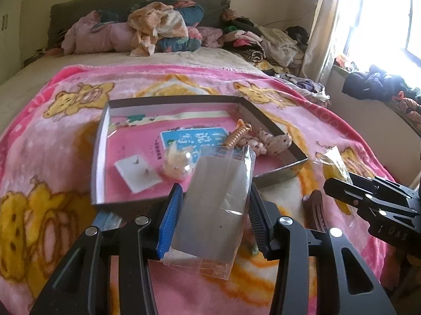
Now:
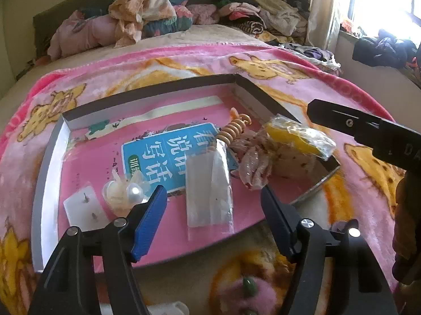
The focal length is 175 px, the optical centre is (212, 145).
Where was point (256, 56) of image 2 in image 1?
[255, 84]
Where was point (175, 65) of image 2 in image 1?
[190, 82]
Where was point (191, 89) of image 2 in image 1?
[209, 103]
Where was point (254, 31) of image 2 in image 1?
[254, 59]
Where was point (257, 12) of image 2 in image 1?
[260, 42]
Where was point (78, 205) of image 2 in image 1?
[128, 165]
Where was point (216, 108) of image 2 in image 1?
[226, 119]
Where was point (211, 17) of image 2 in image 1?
[217, 41]
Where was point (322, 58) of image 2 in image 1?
[313, 90]
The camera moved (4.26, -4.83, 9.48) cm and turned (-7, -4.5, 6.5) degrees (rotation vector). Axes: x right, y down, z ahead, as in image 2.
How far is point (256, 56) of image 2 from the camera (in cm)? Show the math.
Match in image 1: (255, 84)
Lens distortion: too large to triangulate
Estimated depth ≈ 49.4 cm
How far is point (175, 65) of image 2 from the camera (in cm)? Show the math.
Match in image 1: (190, 82)
Lens distortion: too large to triangulate
Estimated depth ≈ 40.5 cm
